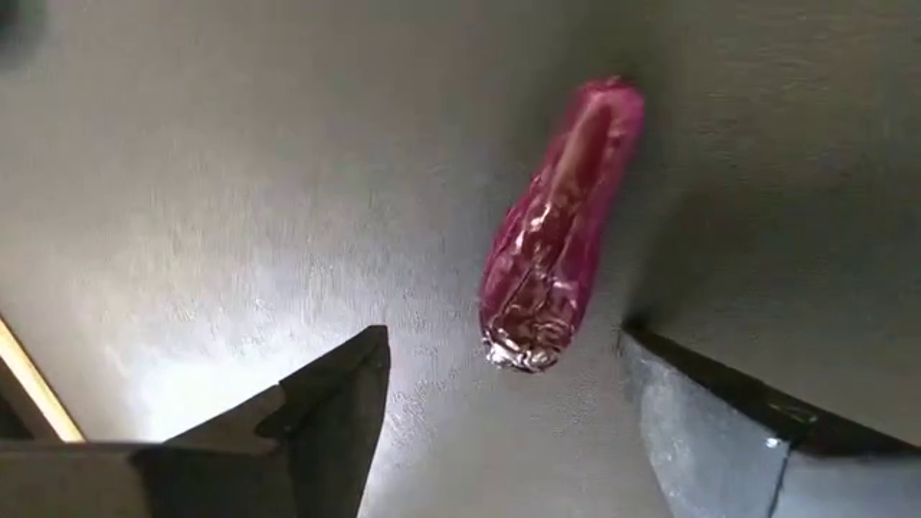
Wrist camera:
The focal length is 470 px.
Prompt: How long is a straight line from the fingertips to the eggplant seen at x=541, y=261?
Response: That's about 3.3 cm.

